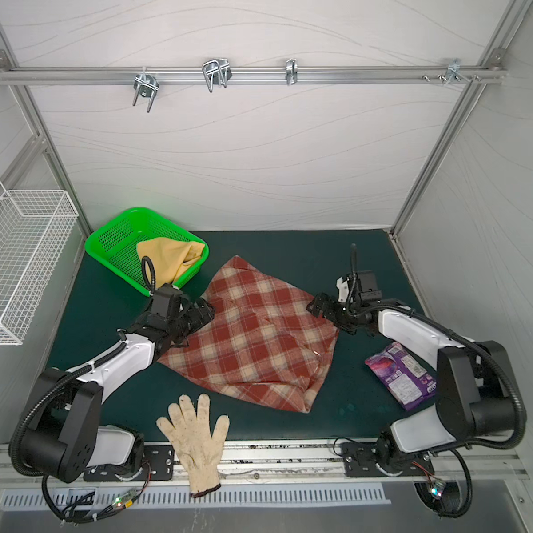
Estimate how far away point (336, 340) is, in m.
0.945
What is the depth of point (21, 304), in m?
0.608
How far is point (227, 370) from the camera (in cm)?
89.4
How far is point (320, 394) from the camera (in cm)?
83.4
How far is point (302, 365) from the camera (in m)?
0.886
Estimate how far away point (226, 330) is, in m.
0.973
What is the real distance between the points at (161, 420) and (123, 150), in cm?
78.3
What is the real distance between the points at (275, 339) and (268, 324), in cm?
4.9
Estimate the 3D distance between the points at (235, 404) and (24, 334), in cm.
51.6
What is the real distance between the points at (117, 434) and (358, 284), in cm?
59.1
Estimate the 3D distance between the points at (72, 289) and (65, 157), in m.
0.426
